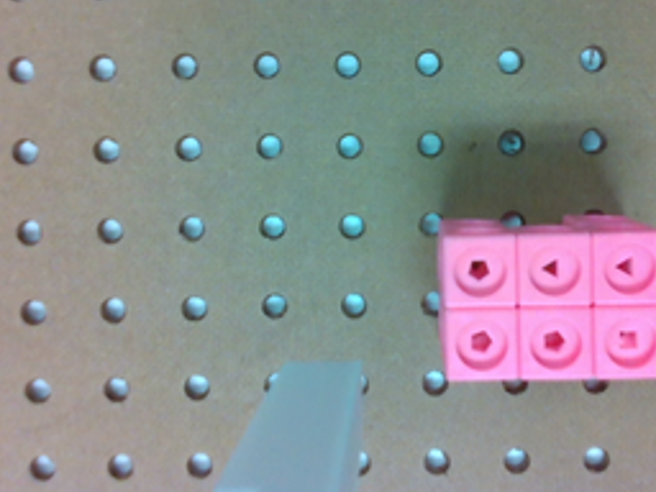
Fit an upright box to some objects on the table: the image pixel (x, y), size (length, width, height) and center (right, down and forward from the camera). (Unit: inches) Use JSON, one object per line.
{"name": "pink plastic block", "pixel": [477, 267], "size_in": [0.8, 0.8, 1.6], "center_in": [1.6, 0.1, 8.8]}

